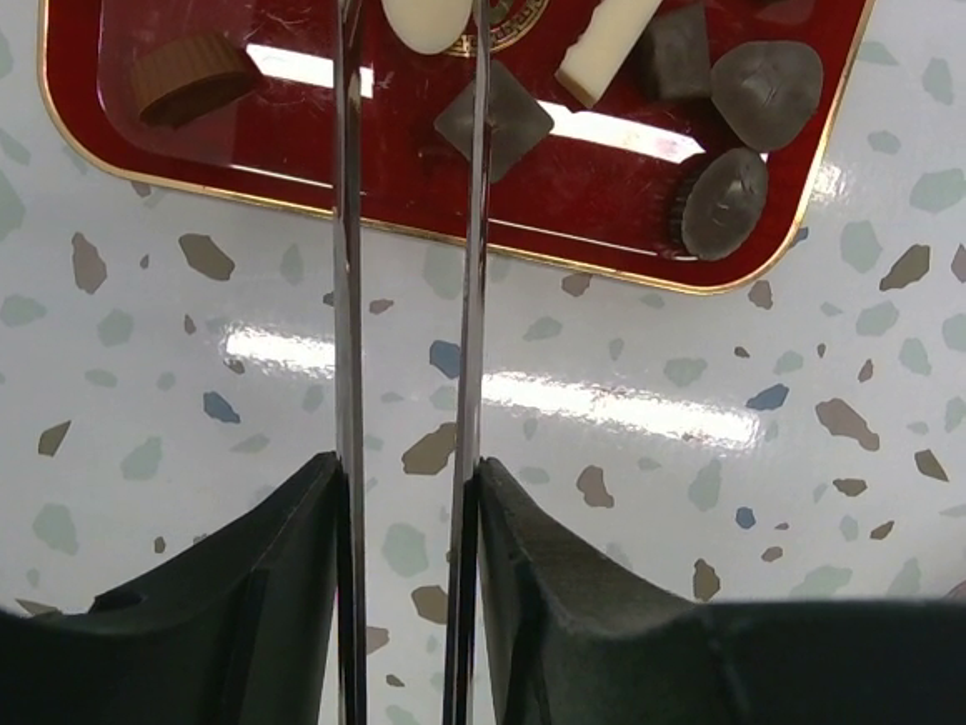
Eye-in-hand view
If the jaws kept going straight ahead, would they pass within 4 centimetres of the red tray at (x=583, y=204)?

no

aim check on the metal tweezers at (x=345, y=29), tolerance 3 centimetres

no

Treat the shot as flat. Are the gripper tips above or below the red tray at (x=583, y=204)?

below

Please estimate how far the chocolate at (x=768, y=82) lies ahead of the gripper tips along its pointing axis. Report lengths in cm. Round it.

11

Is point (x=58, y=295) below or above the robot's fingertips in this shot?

above

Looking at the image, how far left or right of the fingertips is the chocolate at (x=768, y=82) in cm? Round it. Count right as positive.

11

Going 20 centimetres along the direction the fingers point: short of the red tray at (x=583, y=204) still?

no

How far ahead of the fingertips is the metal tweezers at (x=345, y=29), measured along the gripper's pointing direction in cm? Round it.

14

